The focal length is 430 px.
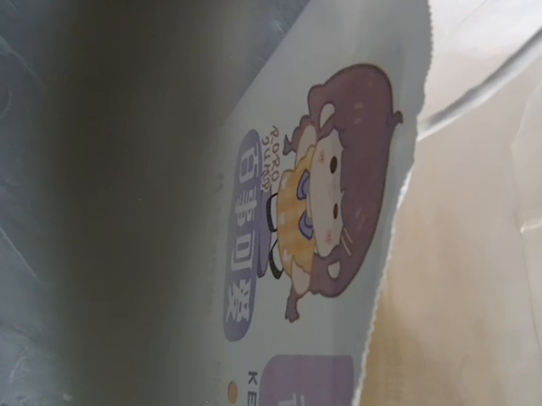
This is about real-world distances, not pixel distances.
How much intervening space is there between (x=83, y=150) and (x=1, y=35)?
9.5 cm

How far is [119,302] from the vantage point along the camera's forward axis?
324mm

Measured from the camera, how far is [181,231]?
1.142 ft

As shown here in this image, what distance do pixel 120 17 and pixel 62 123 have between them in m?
0.100

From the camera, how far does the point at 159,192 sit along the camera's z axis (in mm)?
352

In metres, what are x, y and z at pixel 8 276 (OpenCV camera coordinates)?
(-0.159, 0.043, 0.311)

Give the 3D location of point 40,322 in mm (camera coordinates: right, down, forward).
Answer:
(-140, 70, 308)

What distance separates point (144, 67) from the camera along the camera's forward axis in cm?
37.6

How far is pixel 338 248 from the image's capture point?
0.339 ft

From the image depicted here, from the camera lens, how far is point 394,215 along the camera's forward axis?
0.287ft

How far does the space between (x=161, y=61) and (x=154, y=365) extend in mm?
224

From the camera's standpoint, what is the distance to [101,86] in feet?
1.187

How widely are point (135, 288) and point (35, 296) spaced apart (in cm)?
5.7

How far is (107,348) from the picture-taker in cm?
31.4

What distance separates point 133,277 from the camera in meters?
0.331

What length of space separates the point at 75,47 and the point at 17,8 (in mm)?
44

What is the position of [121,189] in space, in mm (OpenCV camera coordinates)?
(-104, -10, 345)

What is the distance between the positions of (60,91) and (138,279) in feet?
0.465
